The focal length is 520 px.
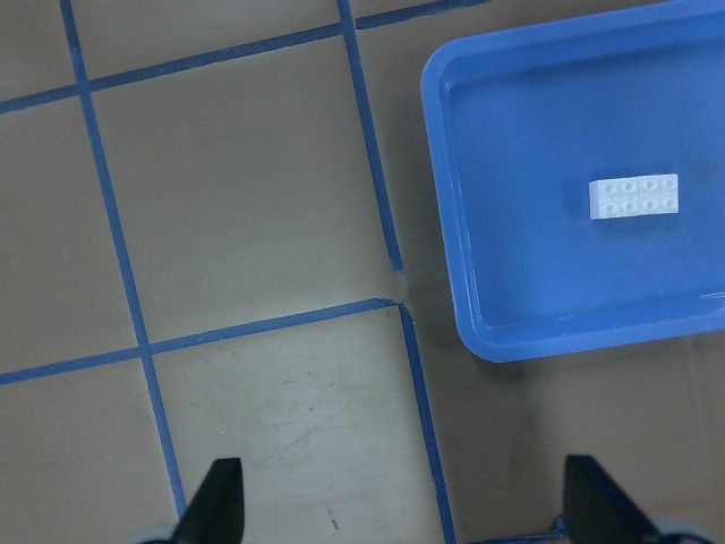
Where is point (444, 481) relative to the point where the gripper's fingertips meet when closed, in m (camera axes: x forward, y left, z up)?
(0.317, -0.058, -0.133)

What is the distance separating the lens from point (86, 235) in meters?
0.472

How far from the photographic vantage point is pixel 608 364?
1.522 ft

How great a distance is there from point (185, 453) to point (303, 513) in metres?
0.122

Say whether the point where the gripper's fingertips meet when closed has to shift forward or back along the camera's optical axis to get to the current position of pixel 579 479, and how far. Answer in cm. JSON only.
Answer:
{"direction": "back", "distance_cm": 2.6}

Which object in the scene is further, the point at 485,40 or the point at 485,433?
the point at 485,433

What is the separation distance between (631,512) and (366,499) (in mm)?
404

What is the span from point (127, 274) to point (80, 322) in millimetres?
63

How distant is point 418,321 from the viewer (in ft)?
1.533

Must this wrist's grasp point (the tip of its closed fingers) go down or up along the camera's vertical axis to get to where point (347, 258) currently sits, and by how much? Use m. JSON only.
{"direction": "up", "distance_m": 0.069}

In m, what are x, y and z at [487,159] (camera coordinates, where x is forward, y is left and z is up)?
(0.453, -0.104, 0.097)

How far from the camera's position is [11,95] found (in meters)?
0.465

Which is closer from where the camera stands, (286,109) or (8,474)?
(286,109)

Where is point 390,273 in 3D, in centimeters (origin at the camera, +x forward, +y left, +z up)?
(46.5, -2.0, -0.2)

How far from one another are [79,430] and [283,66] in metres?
0.381

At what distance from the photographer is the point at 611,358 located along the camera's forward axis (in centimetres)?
46.3

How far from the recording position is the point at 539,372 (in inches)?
18.37

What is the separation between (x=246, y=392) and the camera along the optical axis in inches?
18.82

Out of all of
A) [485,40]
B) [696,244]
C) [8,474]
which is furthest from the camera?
[8,474]

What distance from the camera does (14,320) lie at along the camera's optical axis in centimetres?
48.1

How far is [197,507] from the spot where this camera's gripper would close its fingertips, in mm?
66

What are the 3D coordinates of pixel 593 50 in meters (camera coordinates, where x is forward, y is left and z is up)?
(0.437, -0.188, 0.184)

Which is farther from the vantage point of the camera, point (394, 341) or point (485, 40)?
point (394, 341)

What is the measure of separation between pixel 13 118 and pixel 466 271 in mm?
423

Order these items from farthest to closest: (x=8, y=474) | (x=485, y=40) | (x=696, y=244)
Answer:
(x=8, y=474)
(x=696, y=244)
(x=485, y=40)

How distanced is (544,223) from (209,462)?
373 mm

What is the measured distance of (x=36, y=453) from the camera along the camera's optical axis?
490mm
